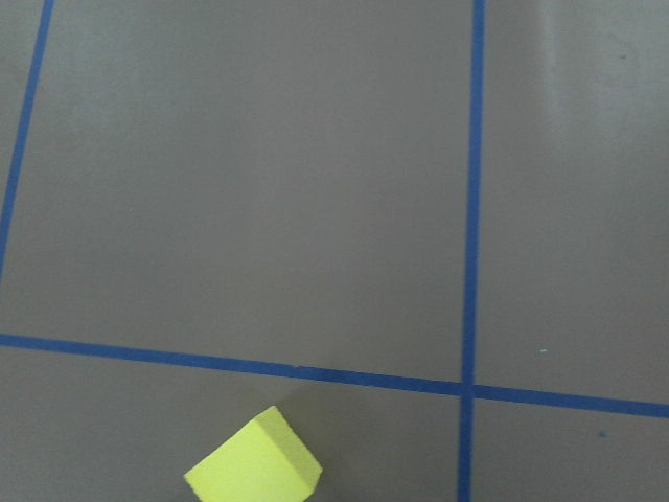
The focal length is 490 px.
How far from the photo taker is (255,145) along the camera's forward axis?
419 mm

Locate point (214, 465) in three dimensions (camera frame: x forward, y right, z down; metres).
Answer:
(0.296, -0.073, 0.130)

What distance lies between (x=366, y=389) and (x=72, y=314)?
0.254 meters

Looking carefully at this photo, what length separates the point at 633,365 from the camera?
0.370 meters

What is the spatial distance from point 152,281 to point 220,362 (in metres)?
0.090

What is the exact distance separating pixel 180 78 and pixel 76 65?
0.330ft

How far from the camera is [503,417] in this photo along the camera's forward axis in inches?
14.65

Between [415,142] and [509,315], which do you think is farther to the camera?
[415,142]

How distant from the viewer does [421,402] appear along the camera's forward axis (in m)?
0.378

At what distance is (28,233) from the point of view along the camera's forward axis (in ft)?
1.389

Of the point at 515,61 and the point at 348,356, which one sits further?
the point at 515,61

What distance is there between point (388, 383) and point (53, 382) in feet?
0.908

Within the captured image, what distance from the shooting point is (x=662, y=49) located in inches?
15.97

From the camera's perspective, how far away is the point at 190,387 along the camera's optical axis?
0.393 metres

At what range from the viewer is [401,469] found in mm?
372

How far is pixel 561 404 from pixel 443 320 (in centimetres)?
10.8

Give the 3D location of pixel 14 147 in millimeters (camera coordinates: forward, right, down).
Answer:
(437, -290, -95)

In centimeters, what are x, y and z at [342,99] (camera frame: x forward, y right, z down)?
(41.9, 0.7, -13.2)

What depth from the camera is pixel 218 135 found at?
0.423 metres

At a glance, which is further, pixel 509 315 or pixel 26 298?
pixel 26 298

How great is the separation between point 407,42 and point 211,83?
0.175 m
